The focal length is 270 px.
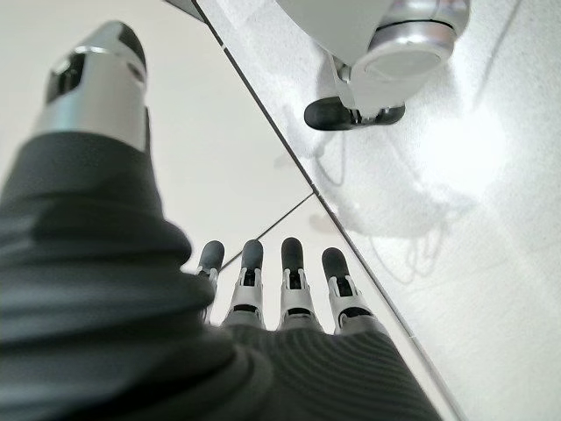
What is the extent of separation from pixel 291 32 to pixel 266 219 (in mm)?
403

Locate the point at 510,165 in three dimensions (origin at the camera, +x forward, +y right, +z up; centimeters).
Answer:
(45.9, 40.3, 4.8)

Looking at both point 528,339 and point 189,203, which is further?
point 528,339

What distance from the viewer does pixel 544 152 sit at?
438 mm

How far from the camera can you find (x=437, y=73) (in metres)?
0.47

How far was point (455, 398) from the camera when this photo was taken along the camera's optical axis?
58.6 centimetres

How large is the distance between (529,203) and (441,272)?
180mm

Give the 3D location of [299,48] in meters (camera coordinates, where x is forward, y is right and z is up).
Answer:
(0.551, 0.074, 0.290)

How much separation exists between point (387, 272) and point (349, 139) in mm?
288

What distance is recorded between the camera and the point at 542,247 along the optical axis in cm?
46.7

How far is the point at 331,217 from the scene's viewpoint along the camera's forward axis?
0.60 m

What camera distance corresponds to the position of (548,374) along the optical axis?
0.50 meters

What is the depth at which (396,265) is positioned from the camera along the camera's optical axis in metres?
0.57

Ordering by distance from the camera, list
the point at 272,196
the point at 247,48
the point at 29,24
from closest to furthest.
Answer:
the point at 29,24
the point at 272,196
the point at 247,48

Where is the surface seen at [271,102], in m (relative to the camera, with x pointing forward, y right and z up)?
(0.599, 0.020, 0.202)

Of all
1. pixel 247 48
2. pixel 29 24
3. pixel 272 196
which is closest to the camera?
pixel 29 24

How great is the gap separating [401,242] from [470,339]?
0.22 meters

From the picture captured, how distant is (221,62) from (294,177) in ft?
0.87

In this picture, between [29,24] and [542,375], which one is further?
[542,375]

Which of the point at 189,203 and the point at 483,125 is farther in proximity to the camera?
the point at 483,125

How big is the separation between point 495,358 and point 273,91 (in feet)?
2.23

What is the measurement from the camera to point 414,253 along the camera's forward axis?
1.809 ft

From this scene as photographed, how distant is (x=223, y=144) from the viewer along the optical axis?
384mm
